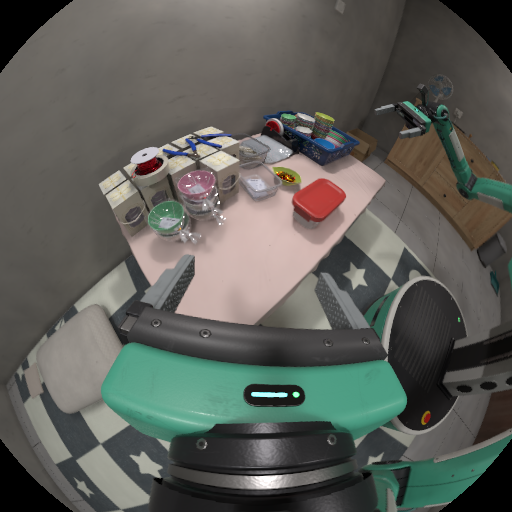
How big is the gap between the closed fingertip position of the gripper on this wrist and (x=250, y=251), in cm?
27.2

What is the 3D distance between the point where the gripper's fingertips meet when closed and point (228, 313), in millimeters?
227

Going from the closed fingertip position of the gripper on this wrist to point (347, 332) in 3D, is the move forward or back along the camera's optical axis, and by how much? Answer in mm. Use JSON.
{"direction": "back", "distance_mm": 88}

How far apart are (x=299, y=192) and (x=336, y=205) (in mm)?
102

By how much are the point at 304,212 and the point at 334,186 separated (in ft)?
0.516

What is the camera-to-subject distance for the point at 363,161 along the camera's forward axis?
1373 mm

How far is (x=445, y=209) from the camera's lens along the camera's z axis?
1.144 m

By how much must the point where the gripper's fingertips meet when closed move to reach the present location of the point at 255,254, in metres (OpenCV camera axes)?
(-0.003, -0.019, 0.268)

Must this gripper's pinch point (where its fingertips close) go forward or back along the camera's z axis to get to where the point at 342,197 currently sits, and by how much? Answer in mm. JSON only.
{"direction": "forward", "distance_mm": 301}

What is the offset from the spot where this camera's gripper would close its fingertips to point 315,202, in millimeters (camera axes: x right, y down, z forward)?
(148, -150, 282)

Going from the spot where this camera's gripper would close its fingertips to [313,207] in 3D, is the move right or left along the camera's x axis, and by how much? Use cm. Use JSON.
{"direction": "right", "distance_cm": 13.8}

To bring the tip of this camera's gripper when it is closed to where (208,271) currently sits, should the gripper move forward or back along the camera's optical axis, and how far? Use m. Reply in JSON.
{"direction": "forward", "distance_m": 0.238}

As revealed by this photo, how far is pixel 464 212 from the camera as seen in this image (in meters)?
0.968

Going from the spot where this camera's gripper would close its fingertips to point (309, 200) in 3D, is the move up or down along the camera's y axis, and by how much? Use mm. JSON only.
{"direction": "up", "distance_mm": 155}

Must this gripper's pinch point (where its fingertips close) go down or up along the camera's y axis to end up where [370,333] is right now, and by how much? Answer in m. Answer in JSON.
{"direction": "down", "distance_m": 0.022}

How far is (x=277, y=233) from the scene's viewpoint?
466 millimetres

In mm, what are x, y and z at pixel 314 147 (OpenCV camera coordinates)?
(220, -407, 608)

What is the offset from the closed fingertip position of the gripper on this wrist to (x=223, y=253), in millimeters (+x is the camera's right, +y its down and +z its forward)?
(-75, -22, 263)

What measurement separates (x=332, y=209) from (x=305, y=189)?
88 millimetres

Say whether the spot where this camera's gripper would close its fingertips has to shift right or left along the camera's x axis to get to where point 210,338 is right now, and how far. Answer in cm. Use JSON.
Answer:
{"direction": "left", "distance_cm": 1.8}
